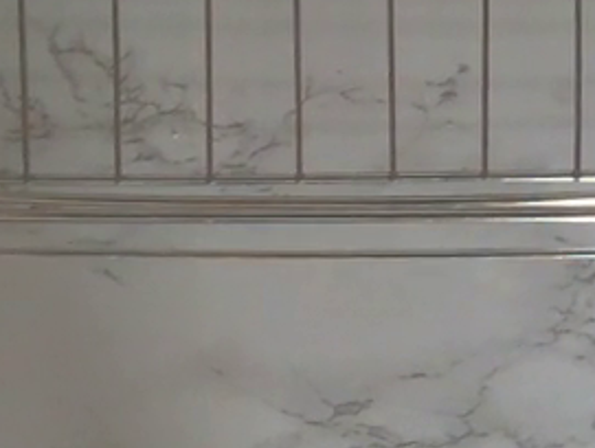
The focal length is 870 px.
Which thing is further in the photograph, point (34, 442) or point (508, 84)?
point (34, 442)

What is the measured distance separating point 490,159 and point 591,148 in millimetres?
36

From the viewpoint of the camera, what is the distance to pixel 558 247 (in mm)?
298

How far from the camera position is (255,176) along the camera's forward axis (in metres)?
0.309

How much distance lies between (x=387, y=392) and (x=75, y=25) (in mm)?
171

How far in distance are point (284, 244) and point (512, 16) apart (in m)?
0.114

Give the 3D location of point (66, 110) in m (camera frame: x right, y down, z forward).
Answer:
(-0.081, -0.040, 0.316)

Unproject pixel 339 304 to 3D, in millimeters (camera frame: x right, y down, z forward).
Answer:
(15, 29, 309)

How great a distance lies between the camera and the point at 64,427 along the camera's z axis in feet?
1.059

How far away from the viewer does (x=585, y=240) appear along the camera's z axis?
29.7 cm

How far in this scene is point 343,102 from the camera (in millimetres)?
305

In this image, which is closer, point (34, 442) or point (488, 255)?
point (488, 255)

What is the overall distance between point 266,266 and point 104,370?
0.230 feet

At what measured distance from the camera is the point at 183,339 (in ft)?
1.037

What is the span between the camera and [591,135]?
29.5 cm

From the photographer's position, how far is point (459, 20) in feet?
0.978

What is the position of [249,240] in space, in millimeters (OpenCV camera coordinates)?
(-16, 6, 311)

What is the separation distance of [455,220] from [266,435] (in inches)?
4.05

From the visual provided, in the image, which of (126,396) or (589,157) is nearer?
(589,157)

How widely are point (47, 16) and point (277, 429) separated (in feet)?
0.552

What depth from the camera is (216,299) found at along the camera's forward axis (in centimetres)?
31.4
